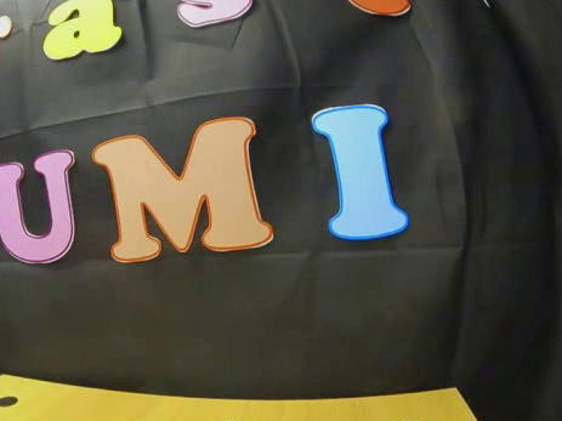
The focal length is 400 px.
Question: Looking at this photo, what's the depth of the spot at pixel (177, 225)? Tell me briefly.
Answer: The spot at pixel (177, 225) lies at roughly 0.794m from the camera.

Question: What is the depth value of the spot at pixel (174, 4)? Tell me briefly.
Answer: The spot at pixel (174, 4) sits 0.899m from the camera.

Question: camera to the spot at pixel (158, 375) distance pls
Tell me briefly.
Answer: The spot at pixel (158, 375) has a depth from the camera of 0.749m.

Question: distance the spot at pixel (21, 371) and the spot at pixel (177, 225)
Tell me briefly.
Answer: Between the spot at pixel (21, 371) and the spot at pixel (177, 225), the distance is 0.589m.

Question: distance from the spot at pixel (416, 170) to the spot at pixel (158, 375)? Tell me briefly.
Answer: As the crow flies, the spot at pixel (416, 170) to the spot at pixel (158, 375) is 0.722m.

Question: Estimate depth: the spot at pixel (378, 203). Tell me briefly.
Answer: The spot at pixel (378, 203) lies at roughly 0.776m from the camera.

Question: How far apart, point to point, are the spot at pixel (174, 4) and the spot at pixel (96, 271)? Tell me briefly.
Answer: Going straight from the spot at pixel (174, 4) to the spot at pixel (96, 271) covers 0.795m.

